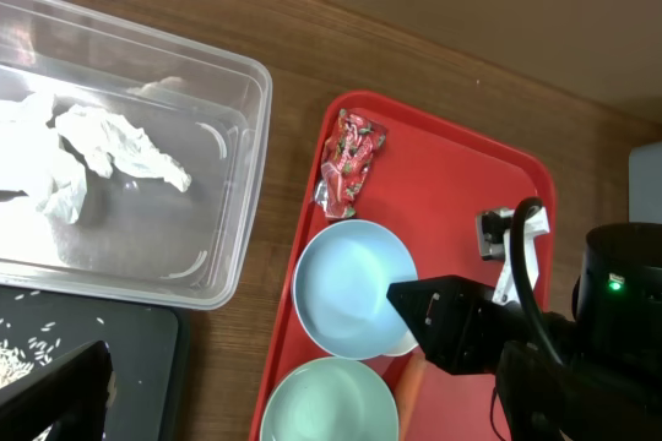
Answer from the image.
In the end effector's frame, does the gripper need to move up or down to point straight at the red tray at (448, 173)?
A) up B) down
B) down
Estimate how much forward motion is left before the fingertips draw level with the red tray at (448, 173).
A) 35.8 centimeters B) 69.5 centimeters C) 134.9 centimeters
A) 35.8 centimeters
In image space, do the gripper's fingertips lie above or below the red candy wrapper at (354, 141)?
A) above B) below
B) below
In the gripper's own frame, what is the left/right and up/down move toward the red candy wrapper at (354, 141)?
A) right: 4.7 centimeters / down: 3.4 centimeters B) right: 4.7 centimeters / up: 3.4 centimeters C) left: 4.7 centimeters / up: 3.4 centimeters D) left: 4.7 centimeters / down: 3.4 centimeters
A) right: 4.7 centimeters / down: 3.4 centimeters
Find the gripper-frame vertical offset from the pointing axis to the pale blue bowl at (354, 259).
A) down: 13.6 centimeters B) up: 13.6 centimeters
A) down: 13.6 centimeters
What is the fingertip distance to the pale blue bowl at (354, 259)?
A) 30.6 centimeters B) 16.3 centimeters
A) 30.6 centimeters
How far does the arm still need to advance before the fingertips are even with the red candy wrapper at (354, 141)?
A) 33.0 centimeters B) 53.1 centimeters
A) 33.0 centimeters
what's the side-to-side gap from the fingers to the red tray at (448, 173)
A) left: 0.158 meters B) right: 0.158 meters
B) right: 0.158 meters
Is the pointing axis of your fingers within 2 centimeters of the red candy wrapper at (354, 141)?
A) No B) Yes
A) No
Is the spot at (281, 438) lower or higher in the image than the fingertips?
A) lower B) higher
A) lower
